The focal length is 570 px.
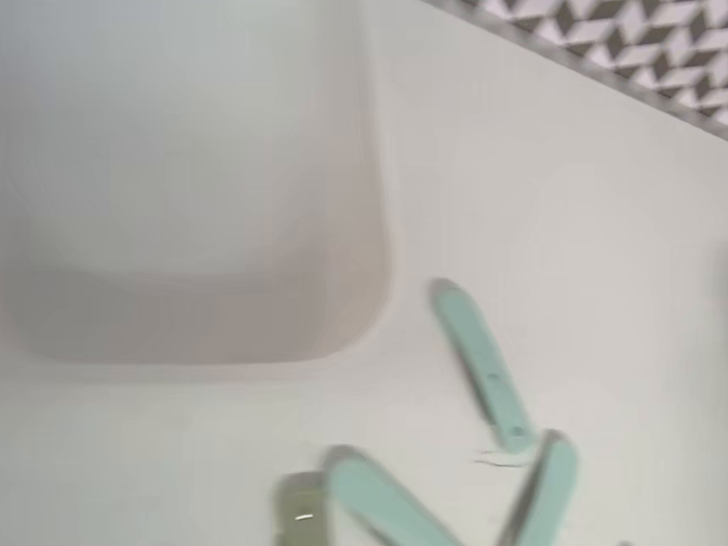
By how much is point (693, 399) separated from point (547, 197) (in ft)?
0.557

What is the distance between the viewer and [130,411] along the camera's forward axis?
25.3 centimetres

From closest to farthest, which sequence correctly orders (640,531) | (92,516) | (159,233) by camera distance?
(92,516) → (159,233) → (640,531)

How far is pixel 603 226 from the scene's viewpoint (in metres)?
0.395

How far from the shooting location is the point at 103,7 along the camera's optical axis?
0.317 metres

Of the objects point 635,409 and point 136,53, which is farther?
point 635,409

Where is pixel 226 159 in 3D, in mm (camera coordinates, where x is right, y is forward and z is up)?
(-65, 309, 51)

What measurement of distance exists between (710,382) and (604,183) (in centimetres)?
15.8

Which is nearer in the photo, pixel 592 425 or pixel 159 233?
pixel 159 233

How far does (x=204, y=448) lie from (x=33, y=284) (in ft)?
0.308

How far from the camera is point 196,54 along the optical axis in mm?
325

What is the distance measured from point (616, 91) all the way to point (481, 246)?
0.786 ft

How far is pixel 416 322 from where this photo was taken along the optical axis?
31.3 centimetres

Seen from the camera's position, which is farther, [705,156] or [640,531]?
[705,156]

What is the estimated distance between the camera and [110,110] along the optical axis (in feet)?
0.982

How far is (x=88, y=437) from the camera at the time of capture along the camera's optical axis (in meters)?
0.244

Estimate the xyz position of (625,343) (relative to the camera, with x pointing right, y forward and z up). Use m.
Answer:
(0.181, 0.363, -0.045)

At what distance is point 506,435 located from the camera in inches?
11.60

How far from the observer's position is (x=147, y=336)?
0.872ft

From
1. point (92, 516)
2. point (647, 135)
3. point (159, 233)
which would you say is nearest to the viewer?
point (92, 516)

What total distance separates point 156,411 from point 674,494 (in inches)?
12.21

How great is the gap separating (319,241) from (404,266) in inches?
1.98

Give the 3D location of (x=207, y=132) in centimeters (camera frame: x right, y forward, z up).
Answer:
(-7.4, 31.1, 6.3)
